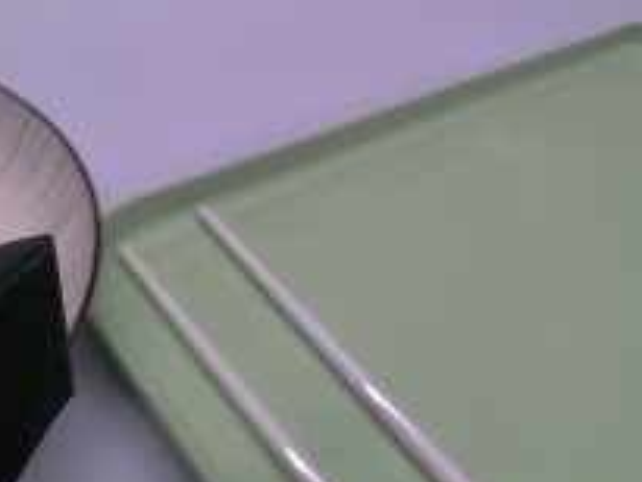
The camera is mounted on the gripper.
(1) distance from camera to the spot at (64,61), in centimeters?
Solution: Around 28.4 centimeters.
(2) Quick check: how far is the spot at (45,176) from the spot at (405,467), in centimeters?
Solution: Around 13.3 centimeters.
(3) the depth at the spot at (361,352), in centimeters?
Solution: Around 20.7 centimeters.
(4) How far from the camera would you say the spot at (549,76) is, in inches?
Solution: Around 13.7 inches.
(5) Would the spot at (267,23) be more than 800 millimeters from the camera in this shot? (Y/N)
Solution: N.
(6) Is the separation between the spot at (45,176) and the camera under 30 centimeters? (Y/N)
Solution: Y.
